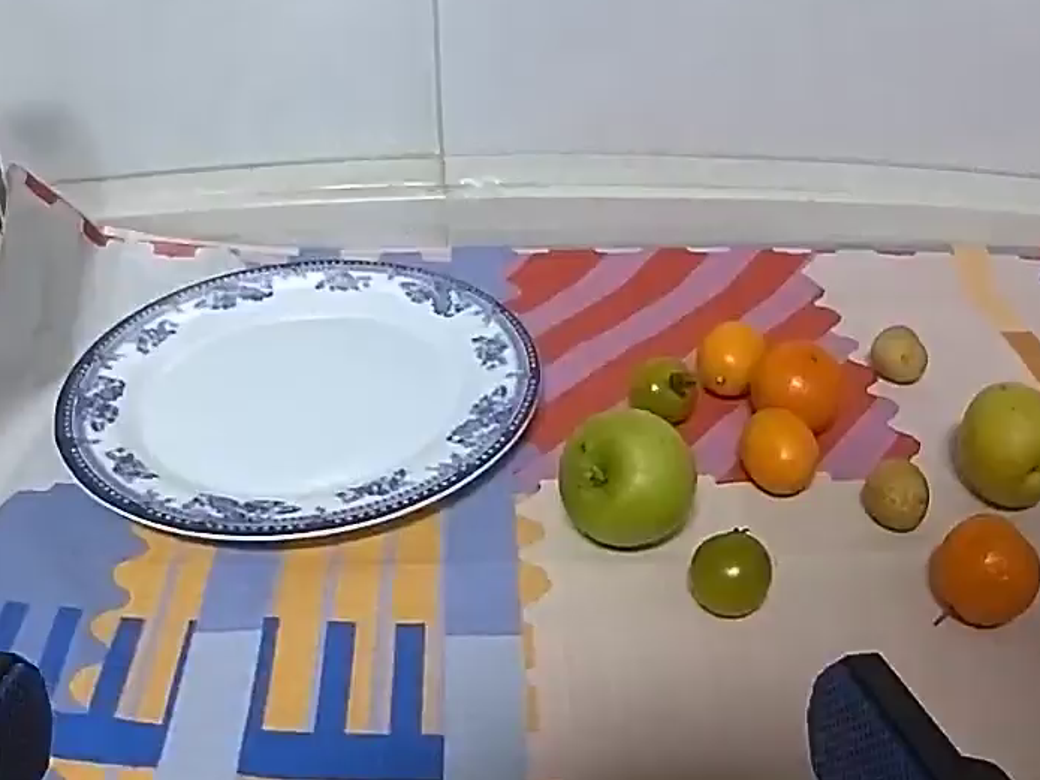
Is the green apple at (627, 479) more than 0.09 metres in width?
A. No
B. Yes
=> A
What's the as-the-crow-flies distance from the green apple at (627, 479) to the blue-and-white plate at (303, 398)?
A. 0.17 metres
B. 0.72 metres
C. 1.47 metres
D. 0.35 metres
=> A
Which is nearer to us in this shot, the blue-and-white plate or the green apple at (627, 479)?
A. the blue-and-white plate
B. the green apple
=> B
From where this photo was taken, how far away is the orange fruit at (983, 568)?
A. 0.27 metres
B. 0.87 metres
C. 0.49 metres
=> A
